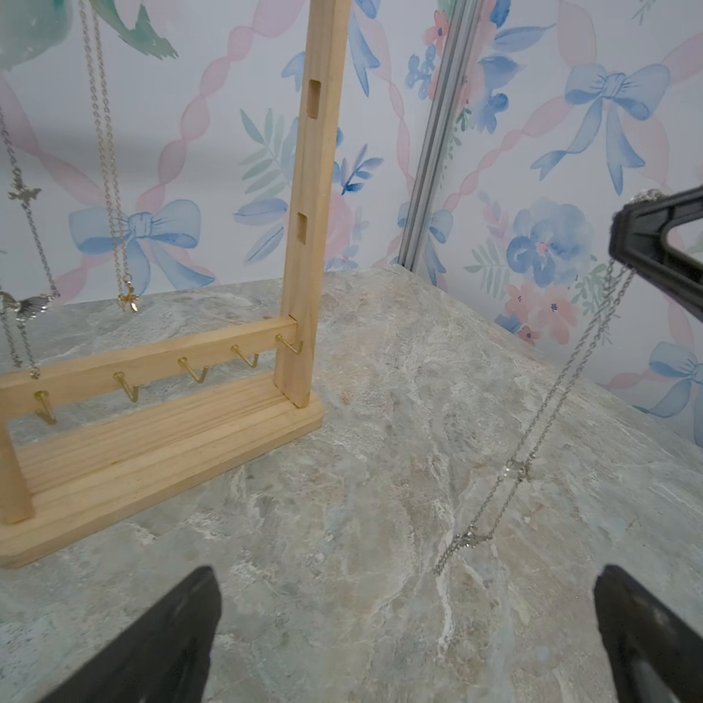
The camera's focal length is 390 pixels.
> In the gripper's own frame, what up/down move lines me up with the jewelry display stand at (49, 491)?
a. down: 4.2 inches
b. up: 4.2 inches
a. down: 4.2 inches
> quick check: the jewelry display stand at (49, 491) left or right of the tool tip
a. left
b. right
a. left
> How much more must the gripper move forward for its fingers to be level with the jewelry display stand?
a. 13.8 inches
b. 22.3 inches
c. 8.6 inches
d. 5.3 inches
d. 5.3 inches
